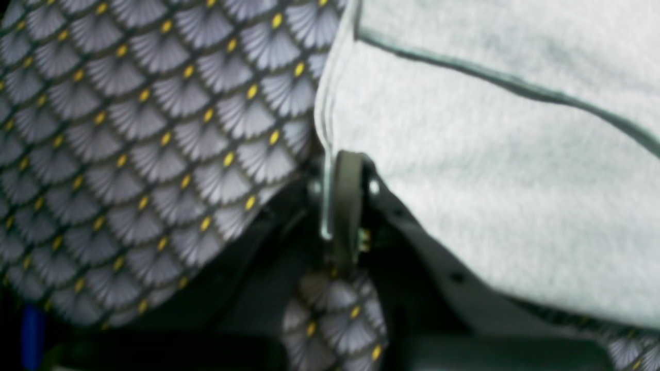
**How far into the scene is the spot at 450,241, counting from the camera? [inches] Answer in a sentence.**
The spot at 450,241 has a depth from the camera of 5.5 inches.

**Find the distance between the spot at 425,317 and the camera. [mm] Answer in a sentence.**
Looking through the camera, the spot at 425,317 is about 64 millimeters away.

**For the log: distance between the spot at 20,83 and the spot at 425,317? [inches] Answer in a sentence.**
The spot at 425,317 lies at a distance from the spot at 20,83 of about 9.6 inches.

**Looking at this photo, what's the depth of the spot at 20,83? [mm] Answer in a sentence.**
The camera is separated from the spot at 20,83 by 160 millimeters.

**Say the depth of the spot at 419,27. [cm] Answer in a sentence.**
In this image, the depth of the spot at 419,27 is roughly 13.7 centimeters.

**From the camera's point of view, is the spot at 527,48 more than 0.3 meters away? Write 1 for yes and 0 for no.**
0

